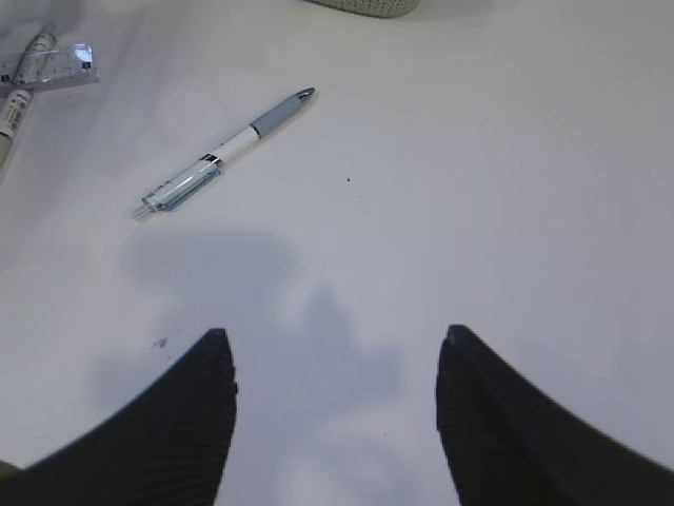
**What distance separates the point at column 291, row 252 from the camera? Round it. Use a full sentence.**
Relative to the camera, the point at column 291, row 252 sits at a depth of 32 cm.

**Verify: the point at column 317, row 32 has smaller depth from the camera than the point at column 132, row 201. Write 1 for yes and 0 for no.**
0

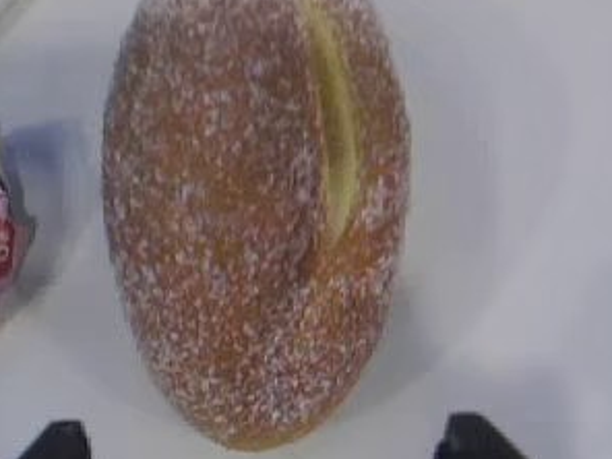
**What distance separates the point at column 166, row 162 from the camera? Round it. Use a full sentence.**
Relative to the camera, the point at column 166, row 162 sits at a depth of 18 cm.

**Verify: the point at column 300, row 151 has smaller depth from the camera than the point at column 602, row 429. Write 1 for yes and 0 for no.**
1

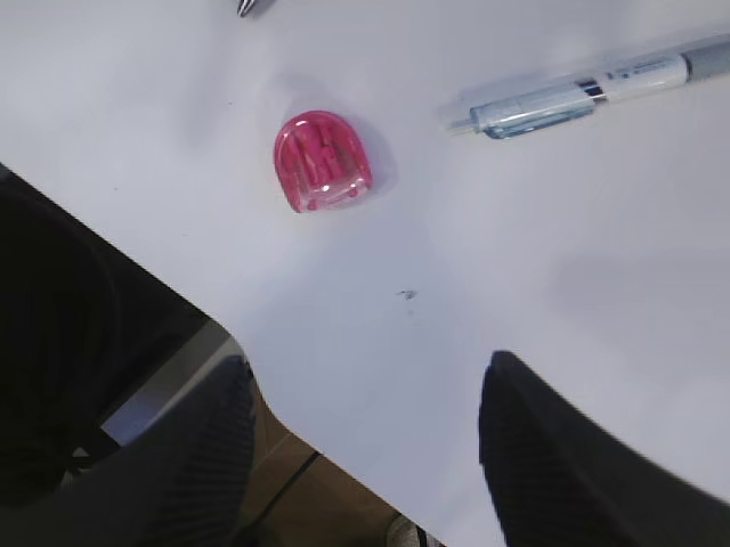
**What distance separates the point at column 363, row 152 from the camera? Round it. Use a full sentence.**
Relative to the camera, the point at column 363, row 152 sits at a depth of 24 cm.

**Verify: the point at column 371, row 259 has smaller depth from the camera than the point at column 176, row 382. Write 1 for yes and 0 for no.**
1

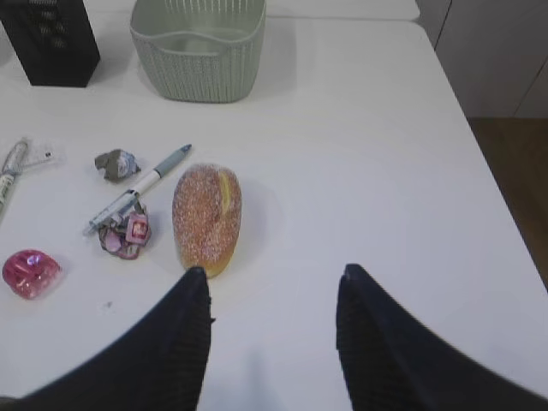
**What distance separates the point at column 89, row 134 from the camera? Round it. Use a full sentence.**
Relative to the camera, the point at column 89, row 134 sits at a depth of 50 cm.

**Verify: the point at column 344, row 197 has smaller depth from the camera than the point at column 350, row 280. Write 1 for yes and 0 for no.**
0

